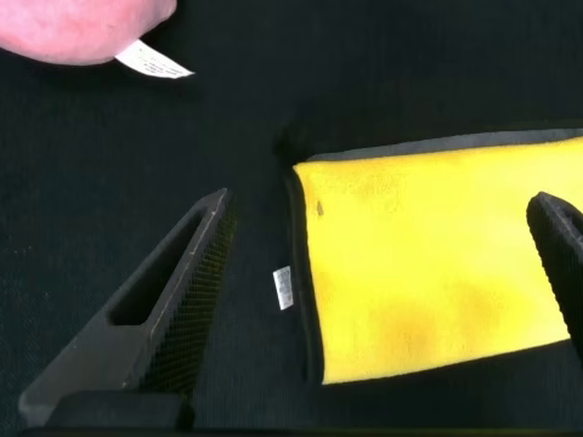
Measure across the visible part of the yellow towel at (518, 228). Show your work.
Physical size ~ 13.3 cm
Edge pixels: (507, 146), (534, 344)
Size in pixels = sqrt((534 - 507)**2 + (344 - 146)**2) = 200 px
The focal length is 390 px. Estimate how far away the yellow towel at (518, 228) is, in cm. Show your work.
Depth = focal length * physical size / size in pixels = 390 * 13.3 / 200 = 25.9 cm
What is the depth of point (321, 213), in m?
0.245
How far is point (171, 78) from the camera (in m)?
0.265
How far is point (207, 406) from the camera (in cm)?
23.3
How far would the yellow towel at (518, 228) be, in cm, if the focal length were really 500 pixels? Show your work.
Depth = focal length * physical size / size in pixels = 500 * 13.3 / 200 = 33.2 cm
